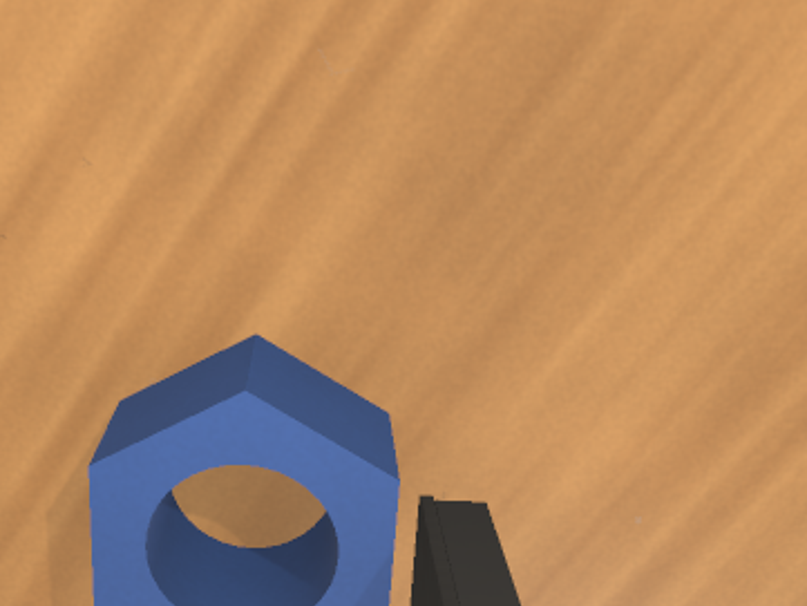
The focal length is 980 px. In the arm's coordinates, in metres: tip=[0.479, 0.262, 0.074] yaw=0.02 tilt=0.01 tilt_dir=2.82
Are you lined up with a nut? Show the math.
Nut: pixel (220, 582)
Going straight down, the gripper lands at: (211, 506)
Offset right in the image ≈ 0.002 m
Offset up in the image ≈ -0.006 m
Image right, in the arm's axes = (cos(yaw), sin(yaw)) = (cos(0.02), sin(0.02)) = (1.000, 0.020)
Image up, in the arm's axes = (-sin(yaw), cos(yaw)) = (-0.020, 1.000)
Move = offset right × image right + offset up × image up = 0.002 × (1.000, 0.020) + (-0.006) × (-0.020, 1.000) = (0.002, -0.006) m
New position = tip + move = (0.479, 0.262) + (0.002, -0.006) = (0.481, 0.256) m
Distance to move = √(0.002² + (-0.006)²) = 0.006 m
Lined up (within 0.02 m)? 0.006 < 0.02, so yes
